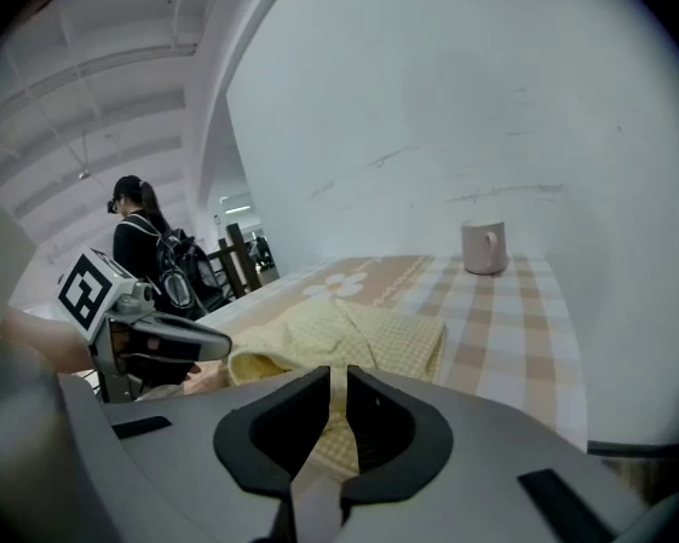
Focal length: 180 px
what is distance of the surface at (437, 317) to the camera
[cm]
Roughly 22.9 cm
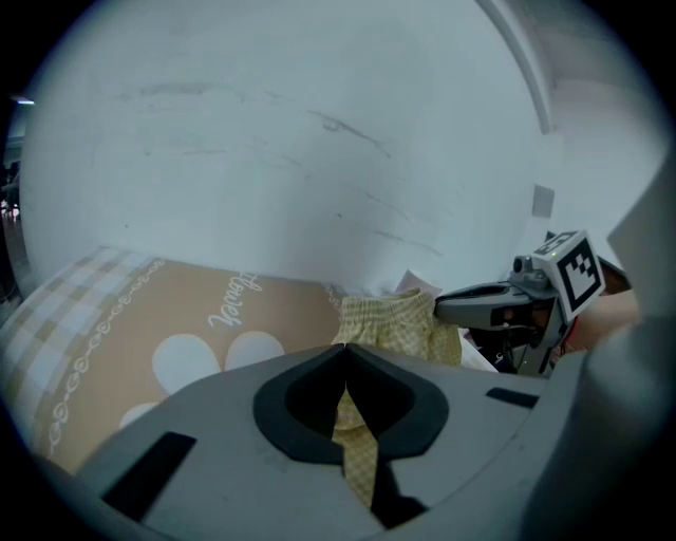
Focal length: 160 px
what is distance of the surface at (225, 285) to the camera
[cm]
Roughly 21.0 cm
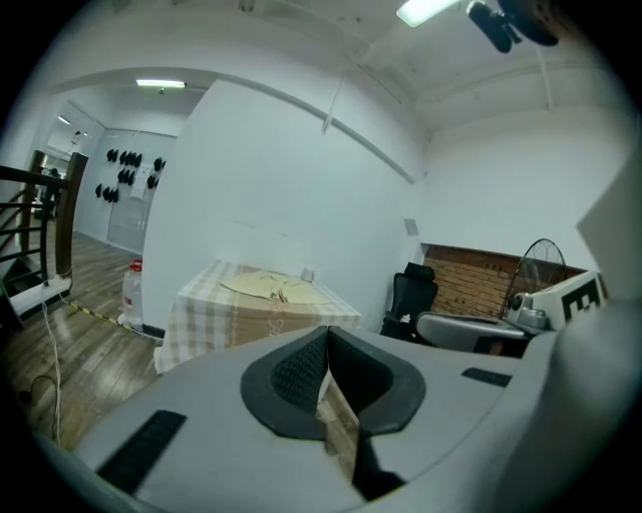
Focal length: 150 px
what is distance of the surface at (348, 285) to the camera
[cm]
Roughly 141.7 cm
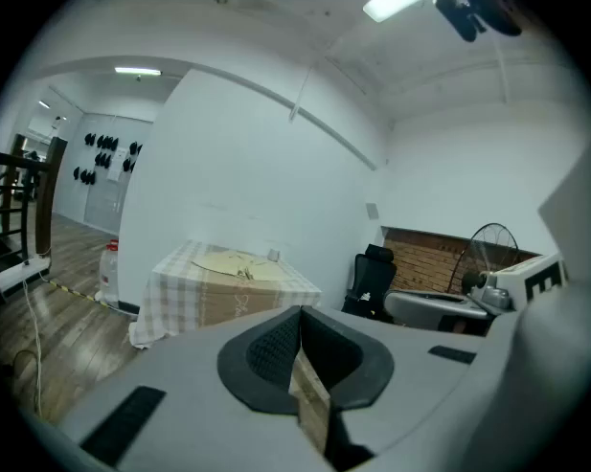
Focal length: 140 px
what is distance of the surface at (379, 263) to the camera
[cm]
Roughly 152.6 cm
